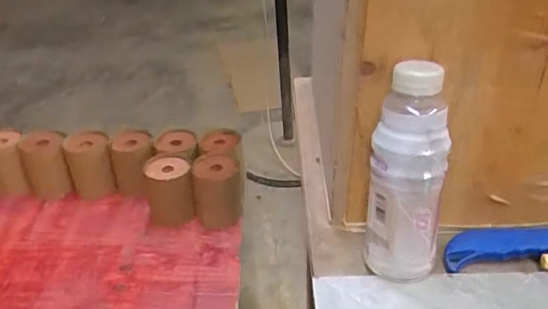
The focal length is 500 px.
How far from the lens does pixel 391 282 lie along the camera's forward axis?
18.57 inches

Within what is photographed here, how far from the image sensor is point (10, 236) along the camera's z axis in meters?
0.909

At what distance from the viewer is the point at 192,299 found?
78.2 cm

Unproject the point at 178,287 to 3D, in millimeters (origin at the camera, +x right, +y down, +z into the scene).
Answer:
(-153, 213, 803)

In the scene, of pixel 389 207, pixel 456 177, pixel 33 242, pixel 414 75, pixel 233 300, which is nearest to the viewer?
pixel 414 75

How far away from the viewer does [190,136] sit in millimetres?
991

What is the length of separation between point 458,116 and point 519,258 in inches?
6.36

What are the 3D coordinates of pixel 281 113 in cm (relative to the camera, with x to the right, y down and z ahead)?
(3.3, -18.8, 228.6)

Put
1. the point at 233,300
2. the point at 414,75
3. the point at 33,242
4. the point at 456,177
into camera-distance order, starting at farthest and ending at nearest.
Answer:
the point at 33,242
the point at 233,300
the point at 456,177
the point at 414,75

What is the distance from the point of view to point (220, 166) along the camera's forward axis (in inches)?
35.28

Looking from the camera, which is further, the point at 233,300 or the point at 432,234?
the point at 233,300

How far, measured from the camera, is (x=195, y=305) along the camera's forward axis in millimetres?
771

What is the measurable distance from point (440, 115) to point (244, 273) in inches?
43.65

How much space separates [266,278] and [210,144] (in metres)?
0.582

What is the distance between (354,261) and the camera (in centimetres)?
50.5

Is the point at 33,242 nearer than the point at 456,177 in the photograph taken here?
No

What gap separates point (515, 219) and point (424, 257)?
0.434ft

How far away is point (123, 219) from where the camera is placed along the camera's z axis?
3.105 feet

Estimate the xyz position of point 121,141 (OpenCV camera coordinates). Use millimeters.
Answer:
(-304, -26, 1002)

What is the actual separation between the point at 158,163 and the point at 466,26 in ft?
2.091

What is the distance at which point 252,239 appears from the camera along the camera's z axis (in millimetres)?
1523

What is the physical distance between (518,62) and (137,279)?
2.133 feet

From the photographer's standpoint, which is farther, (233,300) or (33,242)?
(33,242)
